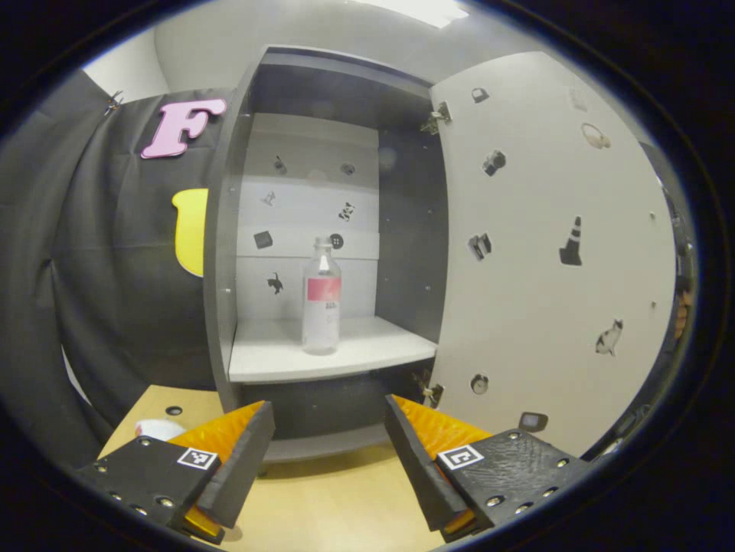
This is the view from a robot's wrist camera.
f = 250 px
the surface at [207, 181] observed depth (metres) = 0.601
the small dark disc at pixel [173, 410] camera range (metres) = 0.444
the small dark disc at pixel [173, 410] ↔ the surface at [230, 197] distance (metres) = 0.708
